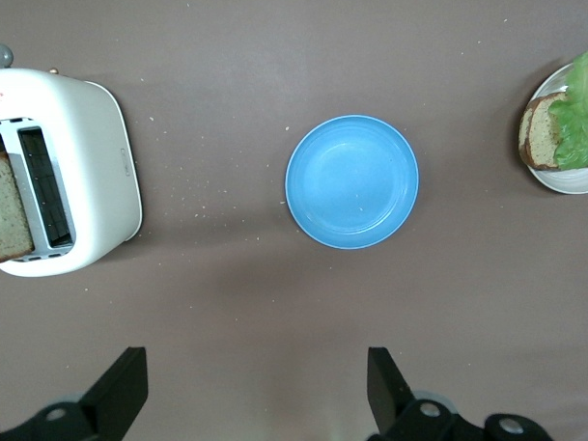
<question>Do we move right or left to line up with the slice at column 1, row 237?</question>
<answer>left</answer>
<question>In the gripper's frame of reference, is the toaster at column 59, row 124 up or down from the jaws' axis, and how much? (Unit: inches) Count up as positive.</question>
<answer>+5.3</answer>
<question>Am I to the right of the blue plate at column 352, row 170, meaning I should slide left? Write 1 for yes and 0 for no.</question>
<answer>0</answer>
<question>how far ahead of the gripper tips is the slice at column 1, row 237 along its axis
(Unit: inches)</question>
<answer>8.0</answer>
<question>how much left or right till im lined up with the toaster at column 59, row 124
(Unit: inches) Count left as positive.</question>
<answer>+8.6</answer>
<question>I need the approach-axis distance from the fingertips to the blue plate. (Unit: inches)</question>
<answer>16.1</answer>
